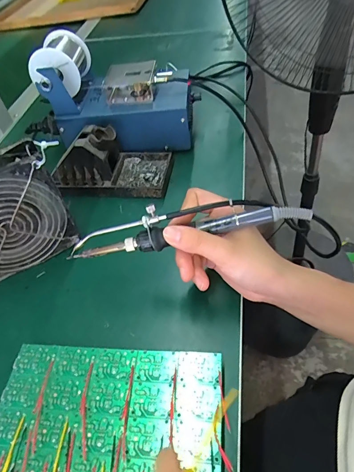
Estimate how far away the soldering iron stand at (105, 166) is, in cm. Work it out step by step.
Opposite edges: (61, 158), (172, 165)
True size across the line of sight ≈ 14.4 cm
Size in the image = √((172 − 61)² + (165 − 158)²) = 111 px
Focal length ≈ 340 px
Depth = focal length × true size / size in the image = 340 × 14.4 / 111 = 44.1 cm
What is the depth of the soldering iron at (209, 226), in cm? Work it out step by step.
Opposite edges: (82, 238), (312, 216)
True size across the line of sight ≈ 19.6 cm
Size in the image = √((312 − 82)² + (238 − 216)²) = 231 px
Depth = focal length × true size / size in the image = 340 × 19.6 / 231 = 28.8 cm
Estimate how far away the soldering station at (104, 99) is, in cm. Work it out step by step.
Opposite edges: (29, 74), (191, 129)
True size across the line of sight ≈ 24.2 cm
Size in the image = √((191 − 29)² + (129 − 74)²) = 171 px
Depth = focal length × true size / size in the image = 340 × 24.2 / 171 = 48.1 cm
